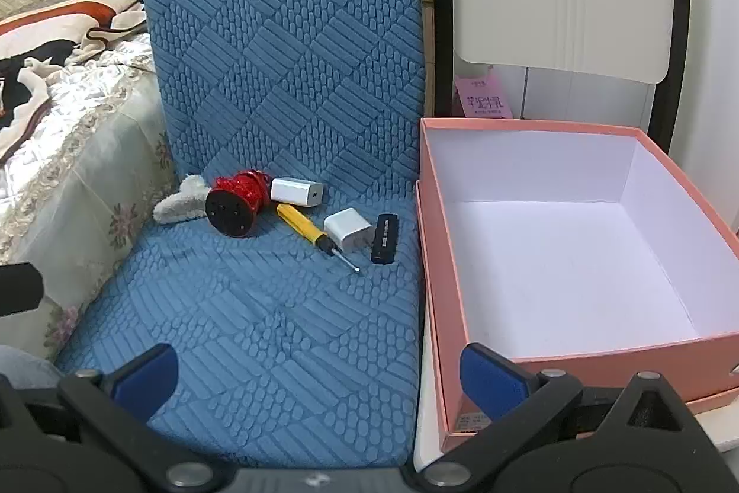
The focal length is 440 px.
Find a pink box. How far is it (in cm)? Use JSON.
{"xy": [574, 249], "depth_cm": 45.5}
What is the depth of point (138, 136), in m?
0.56
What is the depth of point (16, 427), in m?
0.06
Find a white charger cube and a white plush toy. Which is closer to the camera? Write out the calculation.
White charger cube: pixel (347, 227), depth ≈ 48.9 cm
White plush toy: pixel (182, 206), depth ≈ 55.5 cm
Comparison: 48.9 < 55.5
Answer: white charger cube
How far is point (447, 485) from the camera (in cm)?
5.3
